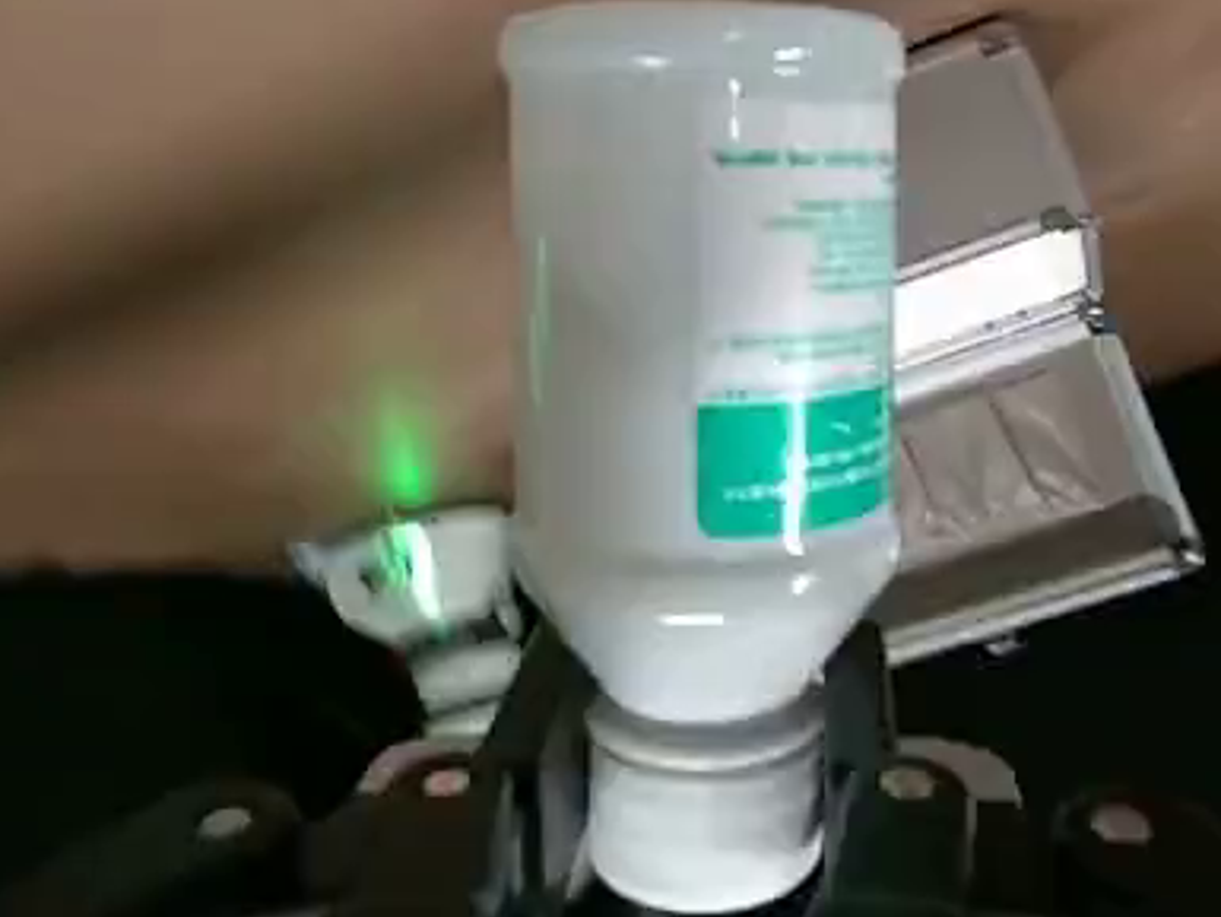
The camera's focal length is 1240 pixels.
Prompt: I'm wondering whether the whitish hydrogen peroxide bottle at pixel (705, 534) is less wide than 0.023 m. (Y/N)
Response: N

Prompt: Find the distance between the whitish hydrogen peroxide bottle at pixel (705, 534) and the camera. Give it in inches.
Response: 4.8 in

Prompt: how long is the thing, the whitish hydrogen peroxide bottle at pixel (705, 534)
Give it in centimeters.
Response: 9.5 cm

